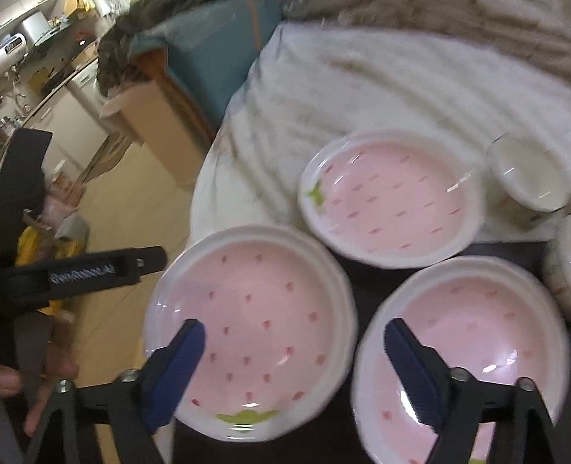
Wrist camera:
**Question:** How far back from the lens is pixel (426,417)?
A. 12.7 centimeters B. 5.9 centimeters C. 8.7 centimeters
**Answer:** B.

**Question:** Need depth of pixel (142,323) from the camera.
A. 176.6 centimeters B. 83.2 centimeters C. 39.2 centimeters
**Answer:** B.

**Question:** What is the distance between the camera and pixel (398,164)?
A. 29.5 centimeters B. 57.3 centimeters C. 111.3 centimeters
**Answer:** A.

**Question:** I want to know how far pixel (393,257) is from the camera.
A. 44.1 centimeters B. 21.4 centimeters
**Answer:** B.

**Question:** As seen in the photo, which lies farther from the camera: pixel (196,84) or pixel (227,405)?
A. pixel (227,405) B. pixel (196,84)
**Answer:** B.

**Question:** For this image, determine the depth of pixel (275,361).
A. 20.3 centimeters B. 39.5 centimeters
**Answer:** A.

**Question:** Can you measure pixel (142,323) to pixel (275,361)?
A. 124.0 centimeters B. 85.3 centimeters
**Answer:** B.

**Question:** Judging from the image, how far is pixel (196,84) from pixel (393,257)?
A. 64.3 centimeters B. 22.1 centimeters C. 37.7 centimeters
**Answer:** C.

